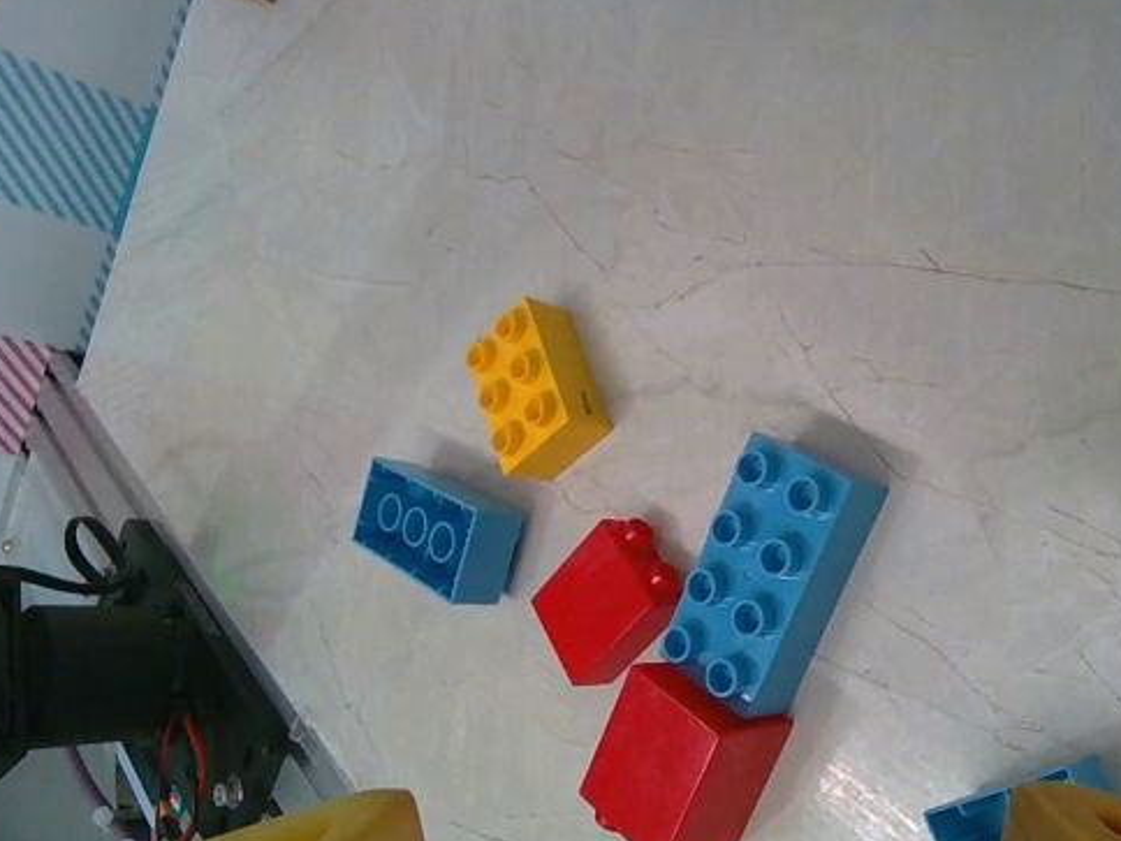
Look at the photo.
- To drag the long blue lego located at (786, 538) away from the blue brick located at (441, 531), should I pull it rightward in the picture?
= yes
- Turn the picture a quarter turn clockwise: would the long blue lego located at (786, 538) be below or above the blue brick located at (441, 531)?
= below
